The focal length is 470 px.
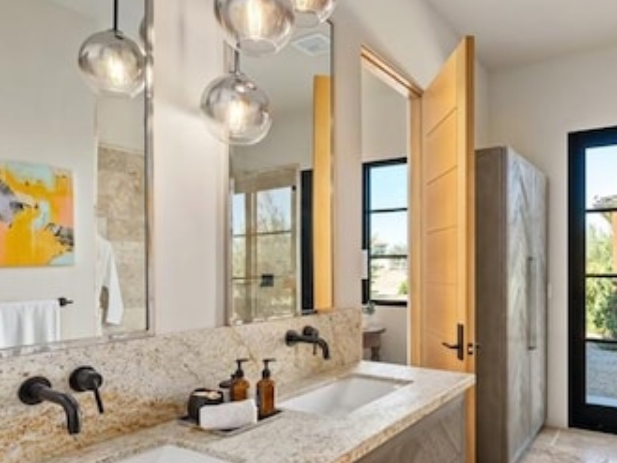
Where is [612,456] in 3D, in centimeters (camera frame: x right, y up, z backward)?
(213, -158, -283)

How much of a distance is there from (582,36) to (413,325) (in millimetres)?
2555

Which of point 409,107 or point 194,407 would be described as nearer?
point 194,407

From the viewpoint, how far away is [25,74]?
4.37 ft

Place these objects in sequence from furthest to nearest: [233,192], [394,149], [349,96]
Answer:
1. [394,149]
2. [349,96]
3. [233,192]

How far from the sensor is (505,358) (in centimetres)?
277

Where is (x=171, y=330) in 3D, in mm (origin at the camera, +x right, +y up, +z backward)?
(-412, -322, -1555)

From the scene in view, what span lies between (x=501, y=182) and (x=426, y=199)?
1.72 feet

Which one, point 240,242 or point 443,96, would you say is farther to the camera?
point 443,96

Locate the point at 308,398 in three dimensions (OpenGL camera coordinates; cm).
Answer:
(1, -63, -172)

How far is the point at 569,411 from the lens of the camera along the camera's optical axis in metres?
3.42

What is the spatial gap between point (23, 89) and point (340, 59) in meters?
1.35

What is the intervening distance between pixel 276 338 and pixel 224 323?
0.25 m

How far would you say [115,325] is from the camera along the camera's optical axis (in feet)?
4.69

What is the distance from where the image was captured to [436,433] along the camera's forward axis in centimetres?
158

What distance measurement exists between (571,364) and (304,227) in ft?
9.12

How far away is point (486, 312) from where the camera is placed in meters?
2.88

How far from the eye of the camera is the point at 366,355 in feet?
12.1

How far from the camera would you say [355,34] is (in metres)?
2.39

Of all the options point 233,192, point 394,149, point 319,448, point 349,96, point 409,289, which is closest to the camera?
point 319,448

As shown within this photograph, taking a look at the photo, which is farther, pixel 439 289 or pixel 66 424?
pixel 439 289

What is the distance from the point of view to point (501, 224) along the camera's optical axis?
2.85 m

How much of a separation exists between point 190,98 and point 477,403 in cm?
241
